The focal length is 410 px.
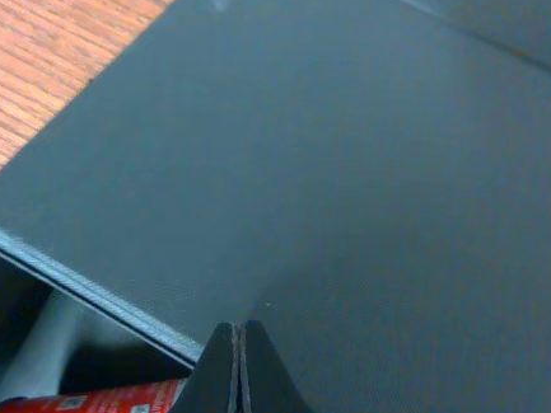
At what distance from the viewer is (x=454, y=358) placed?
116 millimetres

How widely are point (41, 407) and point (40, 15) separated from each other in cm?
17.6

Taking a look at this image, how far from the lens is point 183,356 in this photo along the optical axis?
0.340 ft

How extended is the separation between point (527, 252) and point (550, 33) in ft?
0.381

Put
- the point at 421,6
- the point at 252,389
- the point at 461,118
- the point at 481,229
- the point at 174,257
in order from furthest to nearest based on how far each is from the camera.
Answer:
1. the point at 421,6
2. the point at 461,118
3. the point at 481,229
4. the point at 174,257
5. the point at 252,389

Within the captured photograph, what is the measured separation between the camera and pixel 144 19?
19.1 centimetres

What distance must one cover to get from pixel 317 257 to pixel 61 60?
0.157 meters

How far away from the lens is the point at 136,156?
0.120 meters

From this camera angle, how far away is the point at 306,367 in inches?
4.15

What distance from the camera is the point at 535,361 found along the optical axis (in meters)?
0.122

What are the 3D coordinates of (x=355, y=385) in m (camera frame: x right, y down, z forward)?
(0.020, 0.045, 0.107)

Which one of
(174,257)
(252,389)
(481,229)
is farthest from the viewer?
(481,229)

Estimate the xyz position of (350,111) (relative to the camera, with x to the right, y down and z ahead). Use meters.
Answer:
(0.026, -0.034, 0.150)

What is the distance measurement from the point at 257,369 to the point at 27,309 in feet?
0.435

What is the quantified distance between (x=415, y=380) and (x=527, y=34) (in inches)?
6.57

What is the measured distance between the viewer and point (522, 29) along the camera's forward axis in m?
0.195

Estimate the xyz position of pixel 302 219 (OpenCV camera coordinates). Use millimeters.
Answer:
(8, 4, 125)

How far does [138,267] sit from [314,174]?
61 mm

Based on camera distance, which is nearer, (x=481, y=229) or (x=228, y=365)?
(x=228, y=365)

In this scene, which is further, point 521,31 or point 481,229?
point 521,31

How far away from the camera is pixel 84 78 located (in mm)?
187

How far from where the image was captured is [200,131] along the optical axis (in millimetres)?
130

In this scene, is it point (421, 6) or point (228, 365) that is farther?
point (421, 6)
